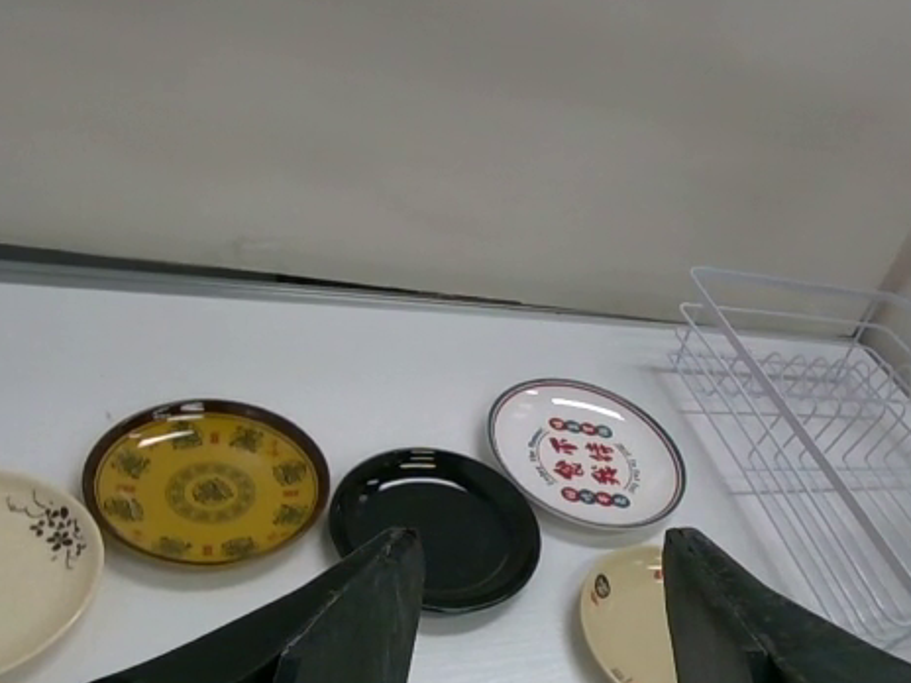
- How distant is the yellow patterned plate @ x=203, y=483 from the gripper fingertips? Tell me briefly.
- Around 43.4 cm, I'd say.
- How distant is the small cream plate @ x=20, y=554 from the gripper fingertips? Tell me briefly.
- Around 42.0 cm, I'd say.
